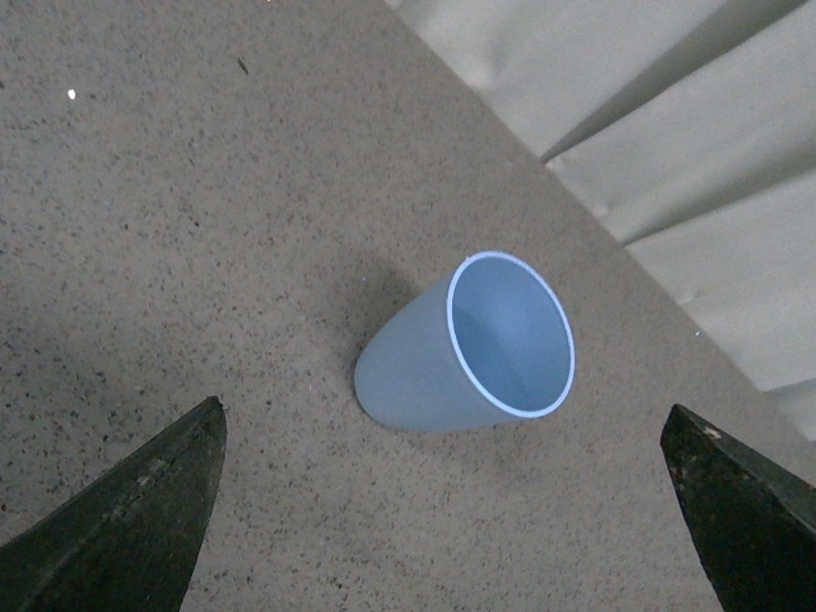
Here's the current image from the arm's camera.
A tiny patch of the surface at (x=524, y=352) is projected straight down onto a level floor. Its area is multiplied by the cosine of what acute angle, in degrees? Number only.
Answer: 87
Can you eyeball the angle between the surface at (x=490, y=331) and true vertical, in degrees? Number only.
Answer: 8
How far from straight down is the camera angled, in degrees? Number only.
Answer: 43
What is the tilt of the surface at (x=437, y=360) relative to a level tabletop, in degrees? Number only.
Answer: 84
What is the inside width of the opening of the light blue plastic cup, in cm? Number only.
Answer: 7.5
